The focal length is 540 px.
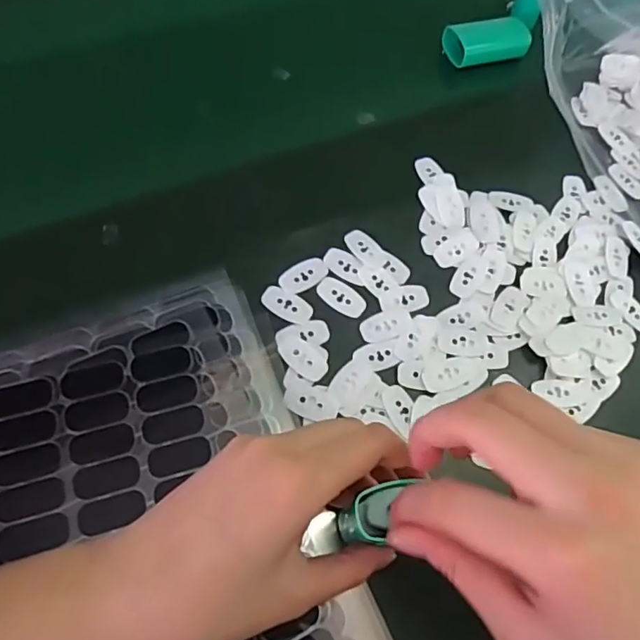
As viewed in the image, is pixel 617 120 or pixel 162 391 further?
pixel 617 120

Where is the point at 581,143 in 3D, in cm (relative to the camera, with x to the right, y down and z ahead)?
(18.9, -12.7, 38.9)

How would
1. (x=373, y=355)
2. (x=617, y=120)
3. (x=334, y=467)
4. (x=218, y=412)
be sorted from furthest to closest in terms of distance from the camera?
(x=617, y=120)
(x=373, y=355)
(x=218, y=412)
(x=334, y=467)

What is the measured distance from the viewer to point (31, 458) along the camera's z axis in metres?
0.26

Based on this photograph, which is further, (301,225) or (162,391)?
(301,225)

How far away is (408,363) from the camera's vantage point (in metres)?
0.31

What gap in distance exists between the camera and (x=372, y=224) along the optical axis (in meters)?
0.35

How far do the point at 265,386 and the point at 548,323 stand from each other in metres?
0.17

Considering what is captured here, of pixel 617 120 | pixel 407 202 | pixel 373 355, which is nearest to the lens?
pixel 373 355

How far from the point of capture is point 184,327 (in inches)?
11.72

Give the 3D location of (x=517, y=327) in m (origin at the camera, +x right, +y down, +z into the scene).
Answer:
(0.119, 0.004, 0.327)

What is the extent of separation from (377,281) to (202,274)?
10.5cm

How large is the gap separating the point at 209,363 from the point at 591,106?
34.1 centimetres

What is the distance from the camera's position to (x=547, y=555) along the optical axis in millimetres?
162

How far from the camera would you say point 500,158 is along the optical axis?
1.257ft

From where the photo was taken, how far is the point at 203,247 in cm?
32.8

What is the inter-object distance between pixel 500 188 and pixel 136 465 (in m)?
0.29

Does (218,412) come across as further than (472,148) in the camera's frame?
No

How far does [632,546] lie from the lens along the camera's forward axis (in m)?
0.16

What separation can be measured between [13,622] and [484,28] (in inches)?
18.65

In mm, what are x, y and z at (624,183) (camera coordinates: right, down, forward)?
(216, -97, 382)

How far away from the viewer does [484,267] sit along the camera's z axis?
34.1 cm
